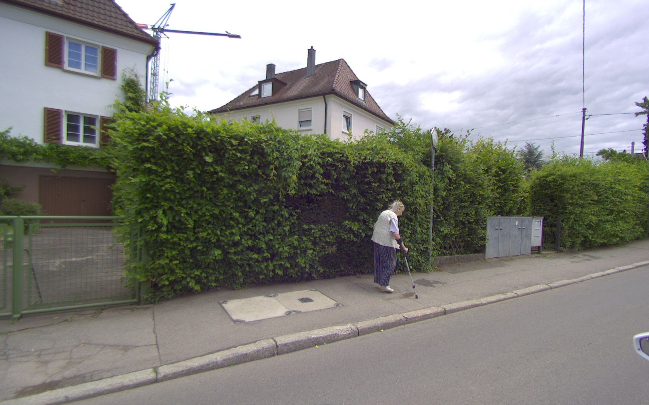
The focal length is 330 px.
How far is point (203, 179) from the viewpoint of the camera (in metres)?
4.86

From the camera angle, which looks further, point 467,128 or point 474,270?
point 467,128

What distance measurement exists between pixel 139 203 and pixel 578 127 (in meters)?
31.1

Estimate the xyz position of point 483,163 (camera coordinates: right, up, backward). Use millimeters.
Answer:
(4342, 1110, -9243)

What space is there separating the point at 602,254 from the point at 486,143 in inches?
206

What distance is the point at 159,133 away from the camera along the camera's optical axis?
4481 millimetres

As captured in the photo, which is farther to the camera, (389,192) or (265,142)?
(389,192)

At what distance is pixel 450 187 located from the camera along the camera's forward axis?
791 cm

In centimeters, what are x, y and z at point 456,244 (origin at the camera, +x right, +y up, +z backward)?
(328, -97, -842)

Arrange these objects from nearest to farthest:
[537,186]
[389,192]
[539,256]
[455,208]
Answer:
[389,192], [455,208], [539,256], [537,186]

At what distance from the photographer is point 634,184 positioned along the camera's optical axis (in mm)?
14363

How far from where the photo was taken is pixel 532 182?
11.6 meters

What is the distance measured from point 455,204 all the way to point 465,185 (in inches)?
21.2

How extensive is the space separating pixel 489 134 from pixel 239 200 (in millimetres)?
8289

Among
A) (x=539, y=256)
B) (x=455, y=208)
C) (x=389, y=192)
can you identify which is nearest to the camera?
(x=389, y=192)

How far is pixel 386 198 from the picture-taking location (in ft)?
21.8

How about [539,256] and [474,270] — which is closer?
[474,270]

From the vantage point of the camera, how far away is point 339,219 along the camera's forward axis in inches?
241

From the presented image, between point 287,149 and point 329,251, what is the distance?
1.98 m

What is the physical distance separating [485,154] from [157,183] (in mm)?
8477

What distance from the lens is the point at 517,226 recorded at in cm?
961

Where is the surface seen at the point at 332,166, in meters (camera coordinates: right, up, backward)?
(0.10, 0.66, -5.94)

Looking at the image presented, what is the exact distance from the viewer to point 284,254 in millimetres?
5630
